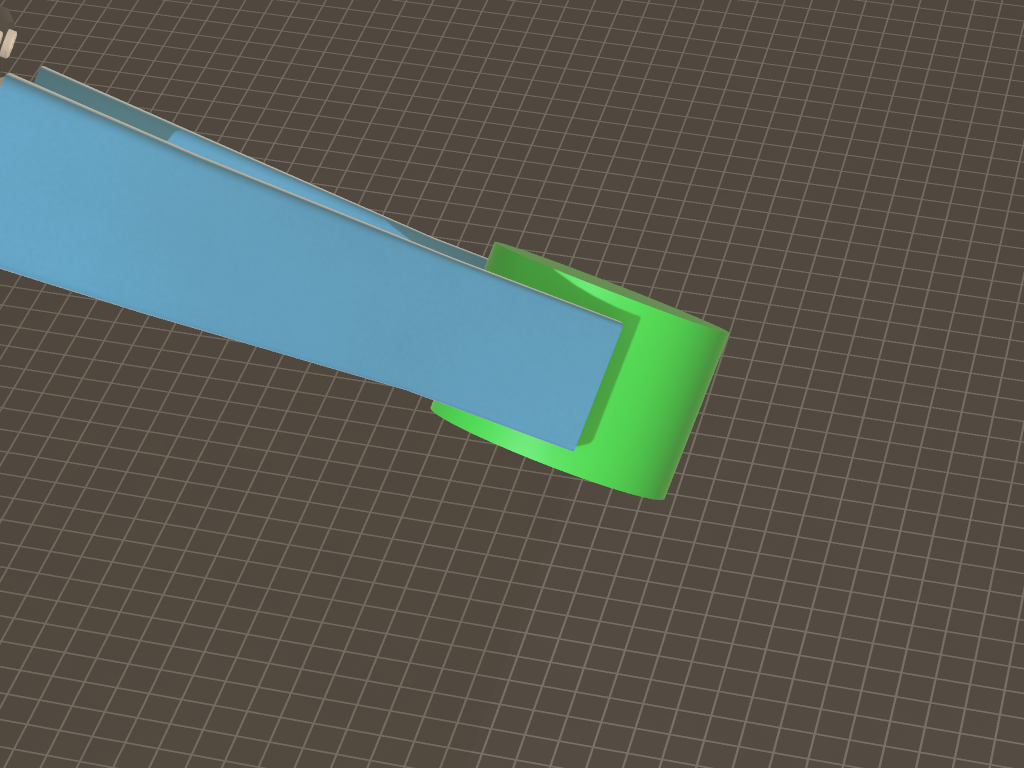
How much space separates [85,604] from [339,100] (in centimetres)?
53.1

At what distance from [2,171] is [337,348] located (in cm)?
6.0

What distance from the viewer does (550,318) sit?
1.617 feet

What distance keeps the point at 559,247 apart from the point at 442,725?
17.55 inches

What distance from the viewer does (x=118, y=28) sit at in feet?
7.486

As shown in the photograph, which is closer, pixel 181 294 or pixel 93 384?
pixel 181 294

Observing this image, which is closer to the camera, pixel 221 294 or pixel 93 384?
pixel 221 294

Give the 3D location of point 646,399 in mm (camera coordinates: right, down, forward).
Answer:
(22, 3, 504)

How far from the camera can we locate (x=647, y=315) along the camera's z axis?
0.501 m

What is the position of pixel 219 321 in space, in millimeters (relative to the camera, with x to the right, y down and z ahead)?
(-45, -10, 473)

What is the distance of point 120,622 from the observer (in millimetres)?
1799

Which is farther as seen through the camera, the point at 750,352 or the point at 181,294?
the point at 750,352

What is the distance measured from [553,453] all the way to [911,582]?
4.381 feet

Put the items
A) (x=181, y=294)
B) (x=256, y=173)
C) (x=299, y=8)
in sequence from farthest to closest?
(x=299, y=8), (x=256, y=173), (x=181, y=294)

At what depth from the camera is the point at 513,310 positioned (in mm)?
492

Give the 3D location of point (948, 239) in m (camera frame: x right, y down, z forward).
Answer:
(0.293, -0.097, 2.067)

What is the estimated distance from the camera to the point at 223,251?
470mm

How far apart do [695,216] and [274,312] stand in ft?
5.335

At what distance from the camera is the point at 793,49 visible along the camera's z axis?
2245 millimetres

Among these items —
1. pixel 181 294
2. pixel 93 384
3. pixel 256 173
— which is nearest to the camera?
pixel 181 294

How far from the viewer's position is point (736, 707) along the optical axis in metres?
1.738

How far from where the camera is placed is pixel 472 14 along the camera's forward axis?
228.8 centimetres

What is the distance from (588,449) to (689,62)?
1.753 meters
